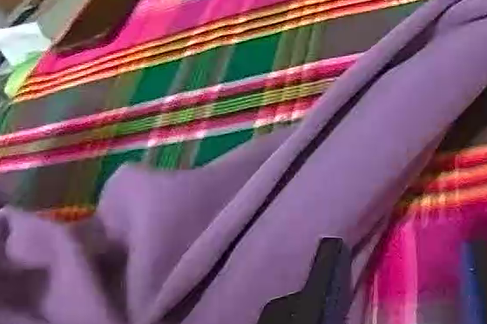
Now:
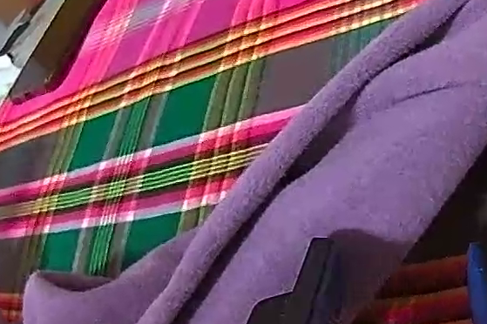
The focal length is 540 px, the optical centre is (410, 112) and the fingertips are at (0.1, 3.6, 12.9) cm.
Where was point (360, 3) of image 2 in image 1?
out of view
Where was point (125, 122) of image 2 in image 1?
[191, 66]
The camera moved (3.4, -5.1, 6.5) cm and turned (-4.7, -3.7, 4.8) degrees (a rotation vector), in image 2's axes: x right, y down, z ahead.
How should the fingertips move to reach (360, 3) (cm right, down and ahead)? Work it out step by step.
Match in image 1: out of view, so can't triangulate
Estimated depth ≈ 24.4 cm
Right of the camera = (x - centre x) · depth / focal length = (360 - 410) · 24.4 / 540 = -2.3 cm
Down from the camera = (y - centre y) · depth / focal length = (3 - 112) · 24.4 / 540 = -4.9 cm
Offset = (right, down, depth) - fingertips = (-2.3, -4.9, 24.4) - (0.1, 3.6, 12.9) = (-2.4, -8.5, 11.5) cm
Between the fingers? no
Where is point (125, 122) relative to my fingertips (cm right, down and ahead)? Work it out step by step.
Match in image 1: (191, 66)
Lens distortion: too large to triangulate
Estimated depth ≈ 27.0 cm
Right of the camera ≈ -15.9 cm
Down from the camera ≈ 0.5 cm
Offset = (right, down, depth) - fingertips = (-15.9, 0.5, 27.0) - (0.1, 3.6, 12.9) = (-16.0, -3.1, 14.1) cm
Between the fingers? no
